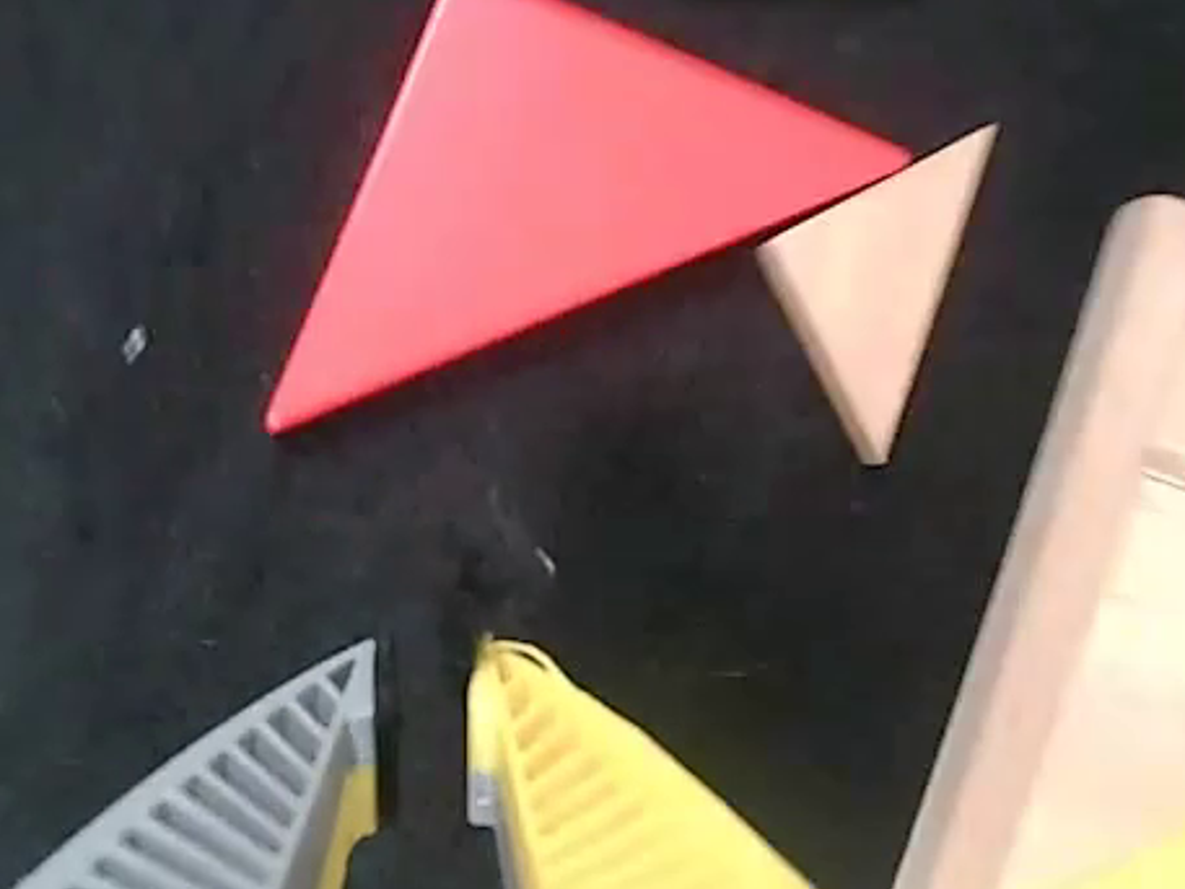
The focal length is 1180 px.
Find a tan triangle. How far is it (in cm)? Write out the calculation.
Pixel: (882, 283)
Edges: (766, 241), (938, 299)
Size in the image = √((938 - 766)² + (299 - 241)²) = 182 px
Actual size ≈ 2.4 cm
Distance = focal length · actual size / size in the image = 1180 · 2.4 / 182 = 15.6 cm
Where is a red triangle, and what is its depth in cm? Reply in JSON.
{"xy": [556, 193], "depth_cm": 15.5}
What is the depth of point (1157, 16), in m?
0.17
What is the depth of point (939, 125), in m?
0.17
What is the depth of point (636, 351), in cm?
16.5
